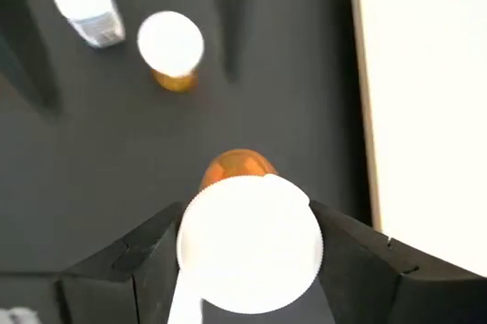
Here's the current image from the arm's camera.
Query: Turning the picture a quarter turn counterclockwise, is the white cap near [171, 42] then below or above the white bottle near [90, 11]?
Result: above
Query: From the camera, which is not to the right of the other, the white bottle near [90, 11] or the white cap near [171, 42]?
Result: the white bottle
